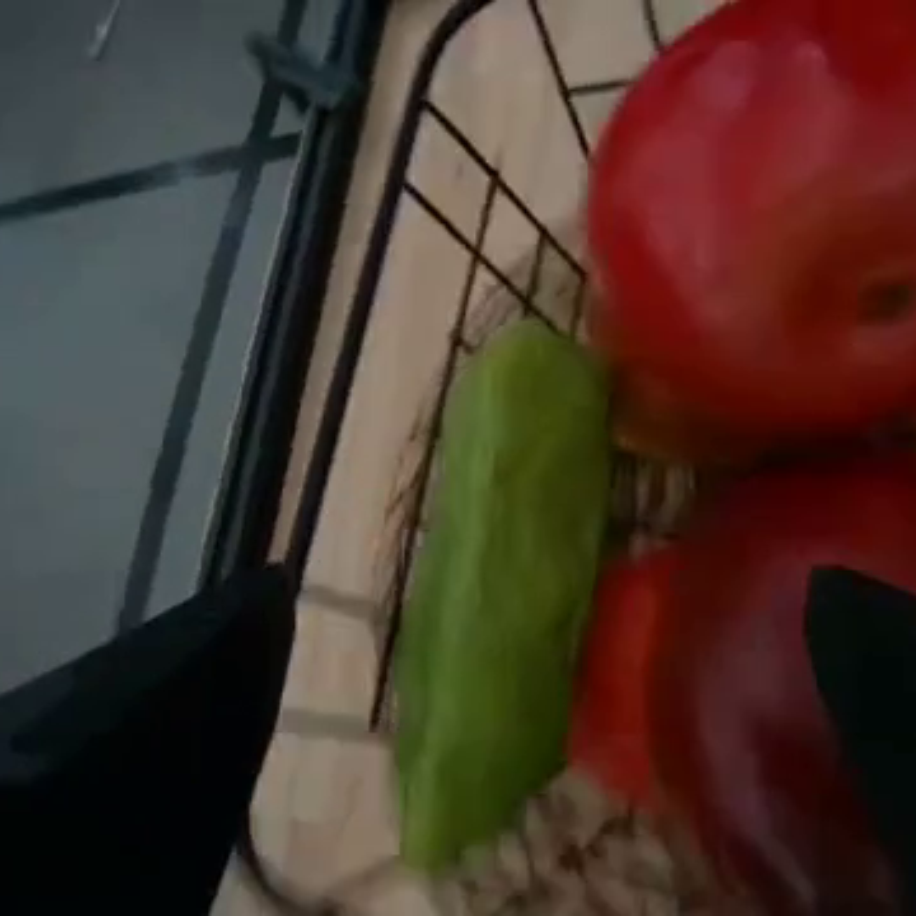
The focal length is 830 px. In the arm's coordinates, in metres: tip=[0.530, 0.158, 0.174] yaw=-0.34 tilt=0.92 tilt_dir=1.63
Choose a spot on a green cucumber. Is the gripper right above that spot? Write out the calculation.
Green cucumber: at (499, 586)
Where the gripper would land: (646, 664)
Gap right in the picture ≈ -0.023 m
Gap up in the picture ≈ 0.015 m
Picture right, in the arm's axes = (cos(yaw), sin(yaw)) = (cos(-0.34), sin(-0.34)) = (0.943, -0.333)
Picture up, in the arm's axes = (-sin(yaw), cos(yaw)) = (0.333, 0.943)
Move = gap right × picture right + gap up × picture up = -0.023 × (0.943, -0.333) + 0.015 × (0.333, 0.943) = (-0.017, 0.022) m
Goal = tip + move = (0.530, 0.158) + (-0.017, 0.022) = (0.513, 0.180) m
Distance to move = √((-0.017)² + 0.022²) = 0.028 m
Lined up (within 0.02 m)? 0.028 ≥ 0.02, so no
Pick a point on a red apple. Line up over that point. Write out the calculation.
Red apple: at (820, 207)
Where the gripper would land: (646, 664)
Gap right in the picture ≈ 0.042 m
Gap up in the picture ≈ 0.053 m
Picture right, in the arm's axes = (cos(yaw), sin(yaw)) = (cos(-0.34), sin(-0.34)) = (0.943, -0.333)
Picture up, in the arm's axes = (-sin(yaw), cos(yaw)) = (0.333, 0.943)
Move = gap right × picture right + gap up × picture up = 0.042 × (0.943, -0.333) + 0.053 × (0.333, 0.943) = (0.057, 0.036) m
Goal = tip + move = (0.530, 0.158) + (0.057, 0.036) = (0.587, 0.194) m
Distance to move = √(0.057² + 0.036²) = 0.067 m
Lined up before the move (within 0.02 m)? 0.067 ≥ 0.02, so no
